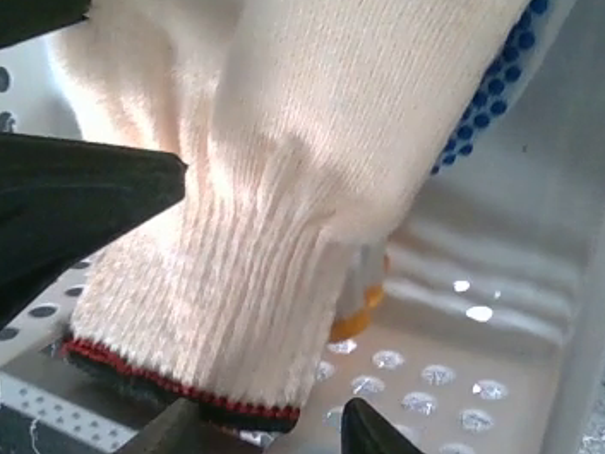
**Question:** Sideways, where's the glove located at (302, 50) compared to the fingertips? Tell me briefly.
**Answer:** Best guess: 6 millimeters to the right.

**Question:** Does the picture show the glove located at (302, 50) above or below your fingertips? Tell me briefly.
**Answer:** The glove located at (302, 50) appears above the fingertips in the picture.

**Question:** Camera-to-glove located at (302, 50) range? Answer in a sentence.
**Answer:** It's about 133 millimeters away.

